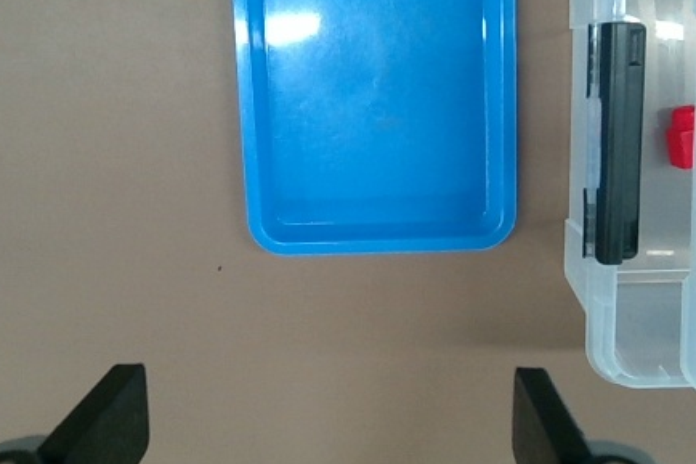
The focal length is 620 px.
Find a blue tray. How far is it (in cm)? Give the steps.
Pixel: (376, 58)
Edges: (240, 80), (515, 71)
Apparent size = sqrt((515 - 240)^2 + (80 - 71)^2) = 275 px
True size ≈ 26.5 cm
Distance = focal length * true size / apparent size = 620 * 26.5 / 275 = 59.7 cm
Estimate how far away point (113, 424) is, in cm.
13.2
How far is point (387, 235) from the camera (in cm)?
62.8
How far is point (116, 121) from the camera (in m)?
0.632
